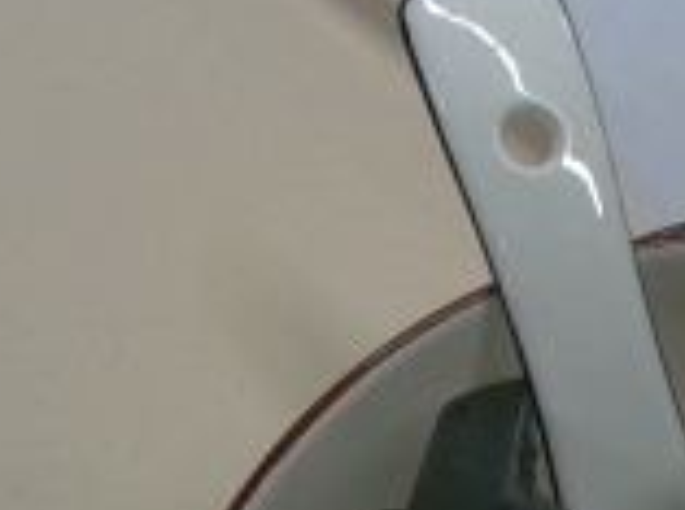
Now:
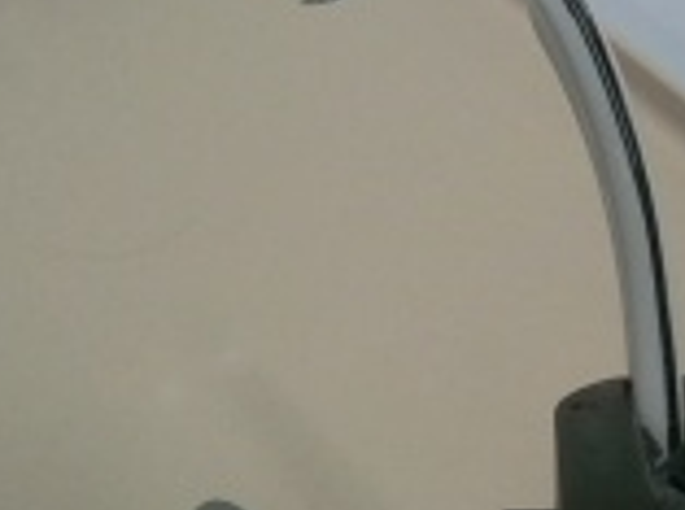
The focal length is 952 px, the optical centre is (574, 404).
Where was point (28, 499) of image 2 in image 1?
out of view
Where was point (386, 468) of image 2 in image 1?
out of view
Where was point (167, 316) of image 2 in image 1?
out of view
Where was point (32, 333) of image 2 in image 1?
out of view
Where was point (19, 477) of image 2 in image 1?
out of view
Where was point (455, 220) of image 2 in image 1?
out of view
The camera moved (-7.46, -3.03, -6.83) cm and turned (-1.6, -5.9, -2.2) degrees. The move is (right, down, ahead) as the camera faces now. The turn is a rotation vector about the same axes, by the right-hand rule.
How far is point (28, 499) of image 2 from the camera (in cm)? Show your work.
Same point in image 1: out of view, so can't triangulate
Depth by eye: about 25.9 cm
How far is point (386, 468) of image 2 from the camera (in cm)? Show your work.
Same point in image 1: out of view, so can't triangulate
Depth by eye: about 25.5 cm
